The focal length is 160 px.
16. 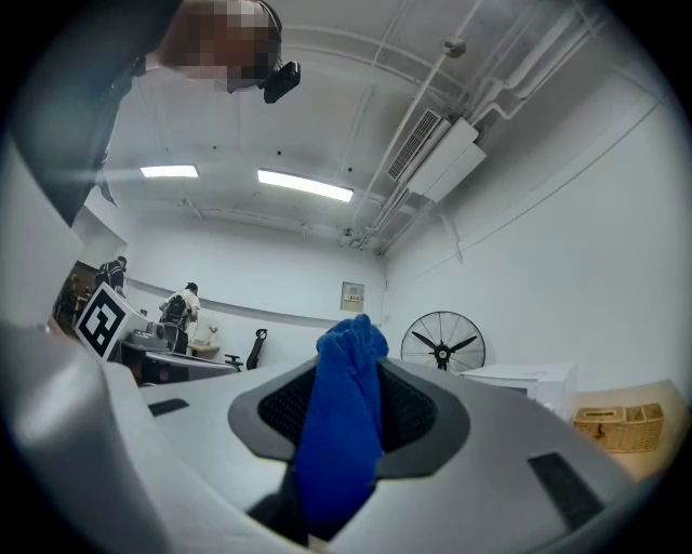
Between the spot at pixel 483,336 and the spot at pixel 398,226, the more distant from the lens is the spot at pixel 398,226.
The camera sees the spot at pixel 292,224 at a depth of 2.9m.
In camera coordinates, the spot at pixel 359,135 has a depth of 1.7m.
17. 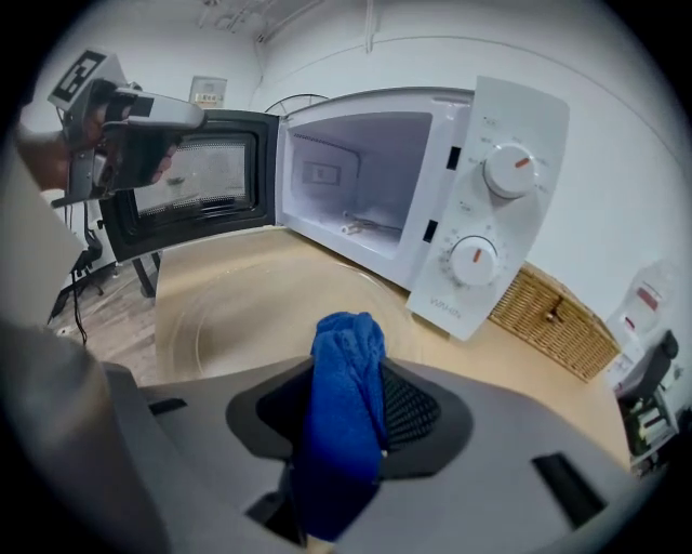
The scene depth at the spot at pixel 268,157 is 0.3m.
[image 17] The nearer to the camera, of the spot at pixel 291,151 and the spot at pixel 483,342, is the spot at pixel 483,342.
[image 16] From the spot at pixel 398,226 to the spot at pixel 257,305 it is 2.9m.
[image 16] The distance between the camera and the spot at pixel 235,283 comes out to 2.5m.
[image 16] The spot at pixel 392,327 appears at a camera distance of 2.8m.
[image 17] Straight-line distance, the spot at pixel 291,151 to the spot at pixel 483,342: 0.5m.
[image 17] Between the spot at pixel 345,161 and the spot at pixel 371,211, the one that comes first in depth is the spot at pixel 345,161.
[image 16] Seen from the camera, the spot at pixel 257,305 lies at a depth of 2.5m.
